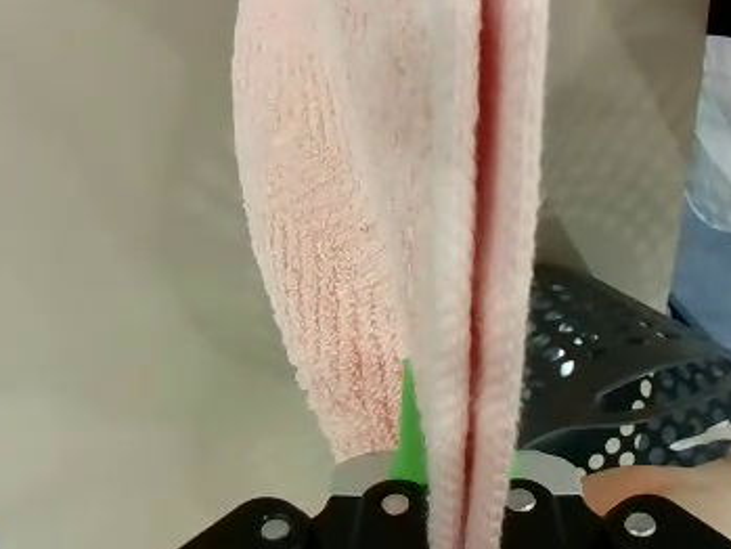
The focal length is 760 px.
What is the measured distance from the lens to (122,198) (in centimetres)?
48.9

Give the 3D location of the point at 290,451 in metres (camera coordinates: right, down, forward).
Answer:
(-0.061, 0.141, 0.596)

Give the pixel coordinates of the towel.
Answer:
(419, 95)

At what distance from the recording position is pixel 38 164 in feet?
1.535

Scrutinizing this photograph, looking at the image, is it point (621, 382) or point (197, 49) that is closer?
point (621, 382)

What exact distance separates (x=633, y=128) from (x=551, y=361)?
222mm

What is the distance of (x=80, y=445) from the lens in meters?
0.556

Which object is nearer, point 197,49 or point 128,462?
point 197,49

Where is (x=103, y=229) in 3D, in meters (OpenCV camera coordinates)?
(-0.178, -0.028, 0.495)

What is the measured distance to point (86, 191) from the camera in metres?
0.483

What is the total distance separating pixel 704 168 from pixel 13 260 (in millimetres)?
535

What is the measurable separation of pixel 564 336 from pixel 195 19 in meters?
0.301

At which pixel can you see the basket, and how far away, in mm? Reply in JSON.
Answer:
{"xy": [629, 374], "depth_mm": 380}

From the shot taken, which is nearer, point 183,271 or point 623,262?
point 183,271

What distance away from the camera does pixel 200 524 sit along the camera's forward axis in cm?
60.7

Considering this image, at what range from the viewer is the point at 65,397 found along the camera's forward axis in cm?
53.7

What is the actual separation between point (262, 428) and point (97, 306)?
15.9cm

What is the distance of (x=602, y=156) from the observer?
0.549m

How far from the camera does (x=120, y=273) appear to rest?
0.510m
